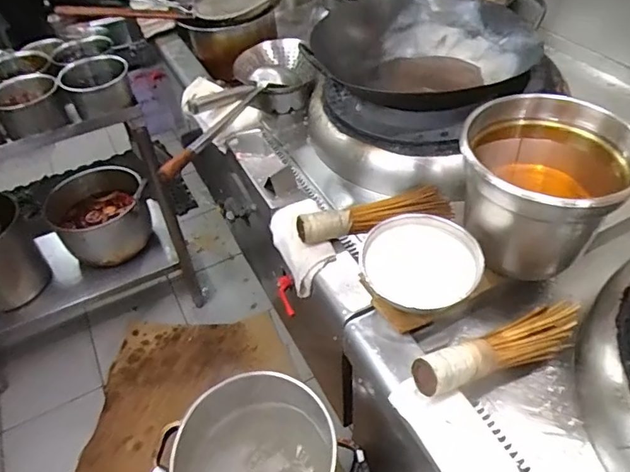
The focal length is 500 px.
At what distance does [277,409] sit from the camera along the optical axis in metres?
0.881

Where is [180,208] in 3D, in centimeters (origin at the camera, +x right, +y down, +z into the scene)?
(-56.7, -11.4, 207.6)

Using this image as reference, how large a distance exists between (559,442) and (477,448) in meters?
0.132

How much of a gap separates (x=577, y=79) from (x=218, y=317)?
4.198 ft

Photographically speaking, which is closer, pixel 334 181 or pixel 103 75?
pixel 334 181

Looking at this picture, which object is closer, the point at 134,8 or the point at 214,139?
the point at 214,139

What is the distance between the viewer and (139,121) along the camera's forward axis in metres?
1.204

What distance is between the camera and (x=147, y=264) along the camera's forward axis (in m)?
1.617

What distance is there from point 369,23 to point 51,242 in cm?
117.0

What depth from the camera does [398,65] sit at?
3.568 feet

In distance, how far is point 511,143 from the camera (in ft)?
2.537

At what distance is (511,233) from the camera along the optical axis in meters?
0.712

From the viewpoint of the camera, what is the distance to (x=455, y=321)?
76.1cm

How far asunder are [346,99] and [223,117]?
0.262m

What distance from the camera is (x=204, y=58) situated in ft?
4.222

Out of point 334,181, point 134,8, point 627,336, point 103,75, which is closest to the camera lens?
point 627,336

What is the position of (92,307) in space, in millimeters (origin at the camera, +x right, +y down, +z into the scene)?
(-714, 228, 1586)

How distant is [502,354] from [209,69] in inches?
39.54

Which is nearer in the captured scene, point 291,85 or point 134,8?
point 291,85

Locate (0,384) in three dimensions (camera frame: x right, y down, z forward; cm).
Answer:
(-95.6, 45.2, 150.3)

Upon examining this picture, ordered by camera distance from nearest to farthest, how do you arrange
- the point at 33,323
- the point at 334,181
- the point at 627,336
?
the point at 627,336 < the point at 334,181 < the point at 33,323

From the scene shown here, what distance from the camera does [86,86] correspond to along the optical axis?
1114mm

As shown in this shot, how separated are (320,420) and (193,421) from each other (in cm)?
21.3
